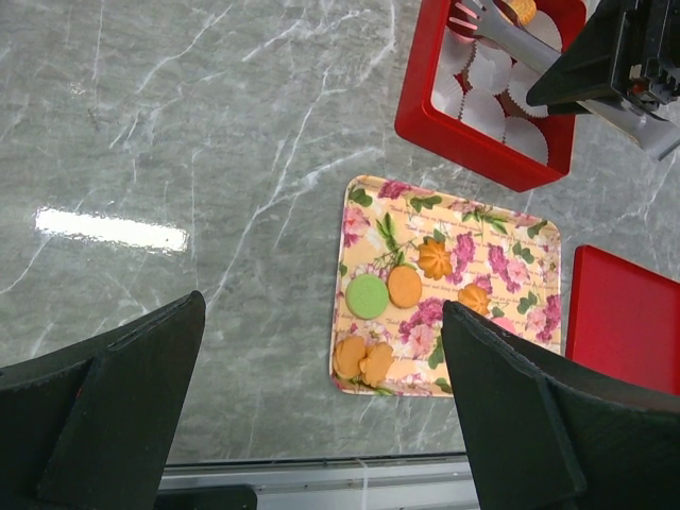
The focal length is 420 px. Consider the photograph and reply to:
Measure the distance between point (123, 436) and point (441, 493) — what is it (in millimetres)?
419

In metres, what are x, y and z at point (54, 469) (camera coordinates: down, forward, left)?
(0.037, 0.072, 0.050)

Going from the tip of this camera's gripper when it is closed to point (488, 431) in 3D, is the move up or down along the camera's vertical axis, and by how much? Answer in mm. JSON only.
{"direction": "down", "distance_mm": 26}

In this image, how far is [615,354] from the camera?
55.5cm

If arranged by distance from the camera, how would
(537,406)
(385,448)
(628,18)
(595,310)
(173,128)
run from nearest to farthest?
(537,406) → (628,18) → (173,128) → (385,448) → (595,310)

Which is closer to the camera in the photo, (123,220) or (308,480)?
(123,220)

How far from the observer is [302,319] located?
0.392m

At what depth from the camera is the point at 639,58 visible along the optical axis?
30.3cm

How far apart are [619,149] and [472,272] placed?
35.5 cm

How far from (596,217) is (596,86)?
315 millimetres

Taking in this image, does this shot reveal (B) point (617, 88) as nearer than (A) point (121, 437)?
No

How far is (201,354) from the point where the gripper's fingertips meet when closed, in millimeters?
241

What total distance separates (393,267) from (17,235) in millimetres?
325

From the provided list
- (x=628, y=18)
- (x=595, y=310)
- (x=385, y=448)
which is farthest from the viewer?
(x=595, y=310)

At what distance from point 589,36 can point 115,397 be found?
0.398 m

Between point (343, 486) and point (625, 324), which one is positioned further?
point (625, 324)

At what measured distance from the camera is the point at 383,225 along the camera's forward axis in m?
0.434

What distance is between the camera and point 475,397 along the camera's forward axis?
11.3 cm

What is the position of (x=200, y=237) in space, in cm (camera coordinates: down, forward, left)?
(-1.8, 36.4, 12.1)

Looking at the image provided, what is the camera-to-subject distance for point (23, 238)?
1.030 ft

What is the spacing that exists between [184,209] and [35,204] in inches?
4.31

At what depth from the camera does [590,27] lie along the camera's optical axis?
0.323 metres

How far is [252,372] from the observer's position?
368 mm

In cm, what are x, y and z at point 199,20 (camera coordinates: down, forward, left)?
(-22.3, 38.7, 13.1)

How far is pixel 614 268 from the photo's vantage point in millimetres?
574

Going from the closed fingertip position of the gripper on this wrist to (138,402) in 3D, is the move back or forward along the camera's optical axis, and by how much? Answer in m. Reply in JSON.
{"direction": "back", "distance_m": 0.048}

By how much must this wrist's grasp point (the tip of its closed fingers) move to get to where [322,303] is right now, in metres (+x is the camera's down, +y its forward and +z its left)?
(0.026, 0.252, 0.009)
